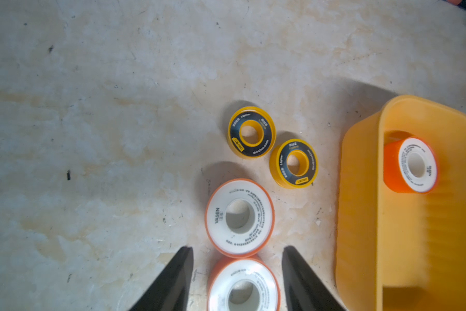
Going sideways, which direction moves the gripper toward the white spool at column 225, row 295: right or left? left
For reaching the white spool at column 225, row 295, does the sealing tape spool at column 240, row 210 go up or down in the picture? down
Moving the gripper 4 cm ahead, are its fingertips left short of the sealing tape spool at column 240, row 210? yes
